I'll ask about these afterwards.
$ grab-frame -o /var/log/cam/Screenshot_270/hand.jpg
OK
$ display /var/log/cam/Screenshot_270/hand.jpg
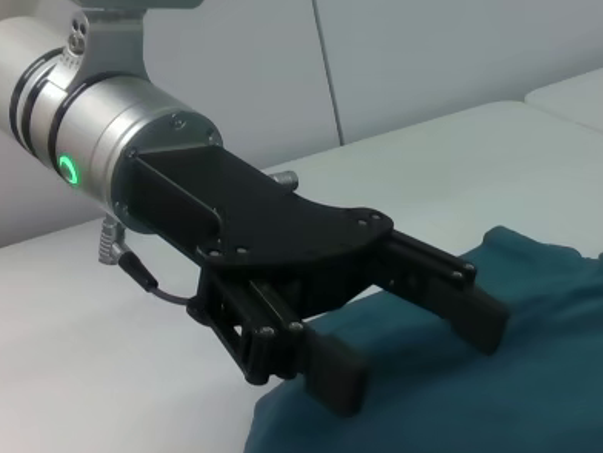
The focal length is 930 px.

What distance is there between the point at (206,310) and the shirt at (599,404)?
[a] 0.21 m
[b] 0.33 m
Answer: [a] 0.21 m
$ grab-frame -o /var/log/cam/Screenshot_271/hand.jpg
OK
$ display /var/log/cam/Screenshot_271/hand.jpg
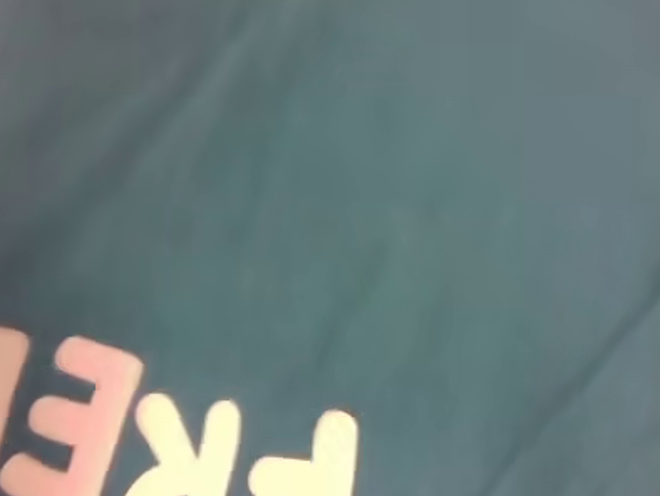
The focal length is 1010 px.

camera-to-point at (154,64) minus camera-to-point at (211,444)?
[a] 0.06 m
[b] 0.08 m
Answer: [a] 0.06 m
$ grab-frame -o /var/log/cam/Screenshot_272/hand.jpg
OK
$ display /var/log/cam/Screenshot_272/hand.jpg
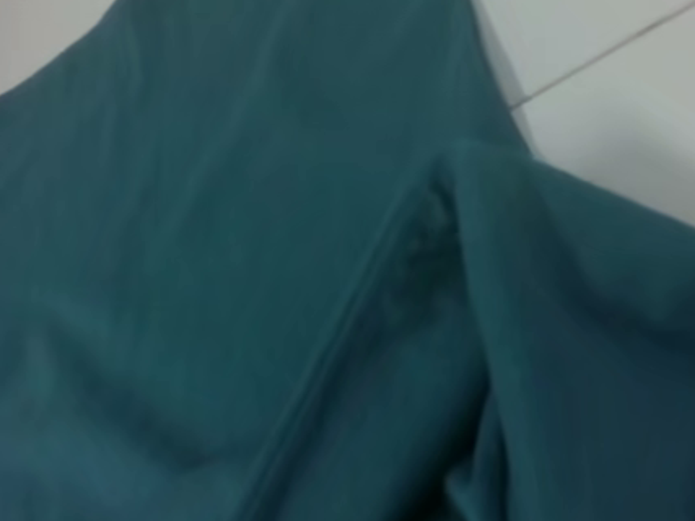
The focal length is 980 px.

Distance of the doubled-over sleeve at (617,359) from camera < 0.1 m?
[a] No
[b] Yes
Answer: [a] No
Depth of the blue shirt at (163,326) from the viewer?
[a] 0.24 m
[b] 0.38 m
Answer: [b] 0.38 m
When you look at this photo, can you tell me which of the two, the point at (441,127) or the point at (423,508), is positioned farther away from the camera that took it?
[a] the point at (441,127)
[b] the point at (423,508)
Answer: [a] the point at (441,127)
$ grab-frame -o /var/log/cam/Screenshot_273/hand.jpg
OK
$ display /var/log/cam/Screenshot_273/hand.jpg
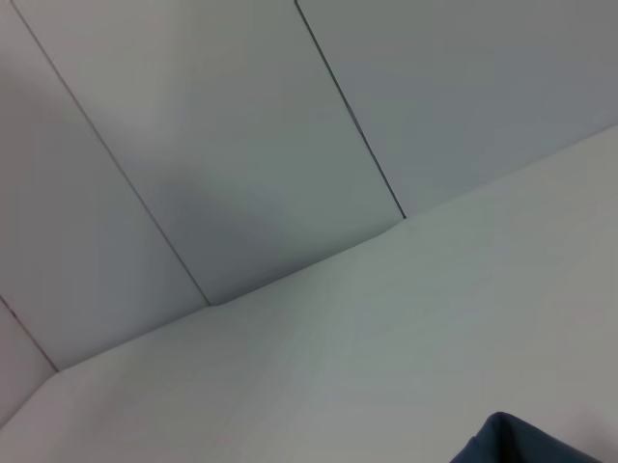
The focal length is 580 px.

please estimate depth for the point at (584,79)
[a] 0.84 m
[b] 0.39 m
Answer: [a] 0.84 m
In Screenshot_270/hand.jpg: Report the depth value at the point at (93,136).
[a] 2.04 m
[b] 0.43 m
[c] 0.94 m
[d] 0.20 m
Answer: [b] 0.43 m
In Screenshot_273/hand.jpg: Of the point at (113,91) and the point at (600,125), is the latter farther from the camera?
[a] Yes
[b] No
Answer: [b] No
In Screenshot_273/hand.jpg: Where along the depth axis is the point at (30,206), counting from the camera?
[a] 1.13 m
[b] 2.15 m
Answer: [a] 1.13 m
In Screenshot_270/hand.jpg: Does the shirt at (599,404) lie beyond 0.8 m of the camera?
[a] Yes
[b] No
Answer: [b] No
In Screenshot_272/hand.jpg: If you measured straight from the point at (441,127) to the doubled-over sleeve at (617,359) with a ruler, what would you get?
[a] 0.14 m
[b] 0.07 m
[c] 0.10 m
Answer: [a] 0.14 m
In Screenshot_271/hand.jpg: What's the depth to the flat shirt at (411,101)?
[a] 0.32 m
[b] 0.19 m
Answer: [a] 0.32 m
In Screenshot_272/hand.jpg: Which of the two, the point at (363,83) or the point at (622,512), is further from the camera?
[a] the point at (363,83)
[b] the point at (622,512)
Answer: [a] the point at (363,83)
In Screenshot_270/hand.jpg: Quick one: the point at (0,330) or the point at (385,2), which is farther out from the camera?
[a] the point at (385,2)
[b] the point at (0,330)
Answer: [a] the point at (385,2)
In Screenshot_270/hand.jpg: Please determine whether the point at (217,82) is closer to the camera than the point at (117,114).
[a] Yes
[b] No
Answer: [b] No
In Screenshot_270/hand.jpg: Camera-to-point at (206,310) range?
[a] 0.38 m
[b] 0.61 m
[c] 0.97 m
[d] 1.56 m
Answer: [a] 0.38 m
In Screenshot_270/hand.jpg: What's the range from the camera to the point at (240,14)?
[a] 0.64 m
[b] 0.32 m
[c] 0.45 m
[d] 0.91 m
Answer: [d] 0.91 m
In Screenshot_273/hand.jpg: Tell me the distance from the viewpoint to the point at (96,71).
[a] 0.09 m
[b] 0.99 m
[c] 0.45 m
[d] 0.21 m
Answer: [b] 0.99 m
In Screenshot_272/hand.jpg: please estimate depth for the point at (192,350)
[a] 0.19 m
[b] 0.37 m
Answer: [b] 0.37 m
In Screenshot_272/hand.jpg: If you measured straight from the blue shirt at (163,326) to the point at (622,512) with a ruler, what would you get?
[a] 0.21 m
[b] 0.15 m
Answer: [a] 0.21 m
